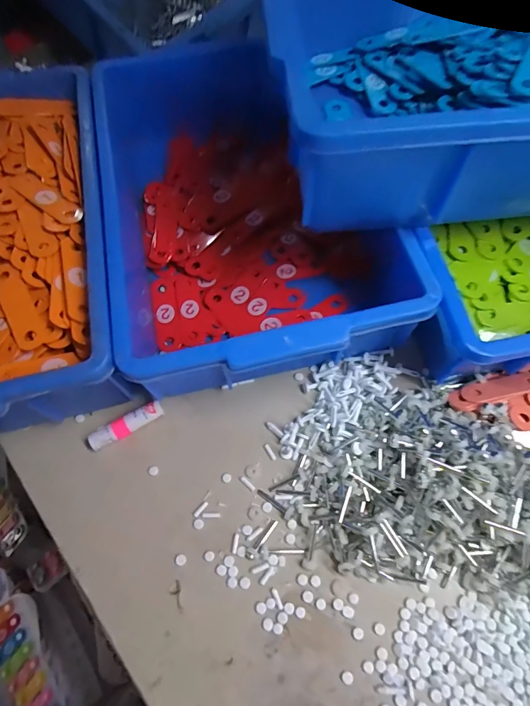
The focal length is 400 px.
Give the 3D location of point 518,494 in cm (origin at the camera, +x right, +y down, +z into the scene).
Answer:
(19.2, 10.7, 30.1)

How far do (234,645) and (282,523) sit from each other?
8.9cm

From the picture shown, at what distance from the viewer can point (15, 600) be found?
0.776 m

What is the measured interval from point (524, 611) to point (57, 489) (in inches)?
14.85

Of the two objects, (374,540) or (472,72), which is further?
(472,72)

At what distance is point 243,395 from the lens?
1.212 feet

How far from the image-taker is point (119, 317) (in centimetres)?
29.4

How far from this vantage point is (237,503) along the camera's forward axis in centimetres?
33.0

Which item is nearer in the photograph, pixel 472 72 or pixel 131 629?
pixel 131 629

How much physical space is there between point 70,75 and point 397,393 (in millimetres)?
464

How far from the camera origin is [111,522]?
32.8cm

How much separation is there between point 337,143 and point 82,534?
346 millimetres

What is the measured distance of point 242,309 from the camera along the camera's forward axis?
1.305 feet

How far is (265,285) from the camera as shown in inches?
16.09

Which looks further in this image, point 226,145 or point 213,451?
point 226,145

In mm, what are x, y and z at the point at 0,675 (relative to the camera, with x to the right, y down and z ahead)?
(-479, 583, 720)

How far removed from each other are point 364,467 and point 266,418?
0.307ft

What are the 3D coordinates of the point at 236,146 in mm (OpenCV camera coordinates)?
(-35, -257, 494)

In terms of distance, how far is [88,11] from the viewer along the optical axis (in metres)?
0.457

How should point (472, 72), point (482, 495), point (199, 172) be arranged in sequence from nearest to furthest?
point (482, 495)
point (472, 72)
point (199, 172)

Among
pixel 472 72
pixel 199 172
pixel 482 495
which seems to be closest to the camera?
pixel 482 495

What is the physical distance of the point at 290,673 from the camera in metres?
0.284

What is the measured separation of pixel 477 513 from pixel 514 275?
211 mm
